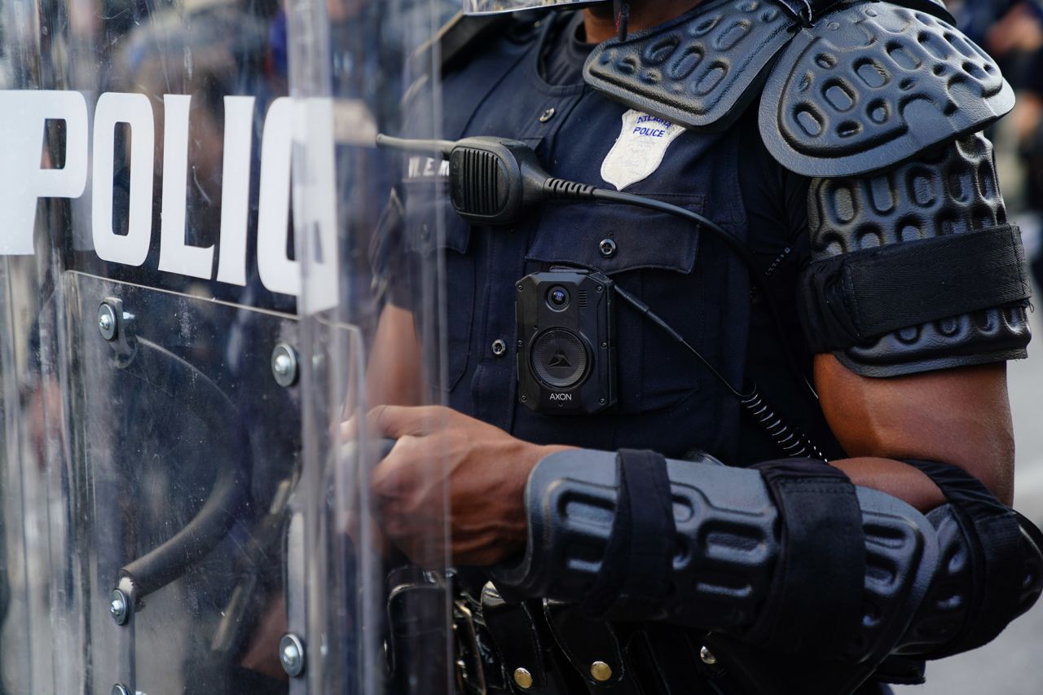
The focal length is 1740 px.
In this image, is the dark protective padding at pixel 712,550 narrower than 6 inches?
yes
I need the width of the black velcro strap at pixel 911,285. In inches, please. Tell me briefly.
I'd estimate 2.1 inches.
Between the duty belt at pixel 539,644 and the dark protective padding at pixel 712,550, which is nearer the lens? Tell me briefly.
It's the dark protective padding.
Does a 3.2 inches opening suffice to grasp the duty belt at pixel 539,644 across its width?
yes
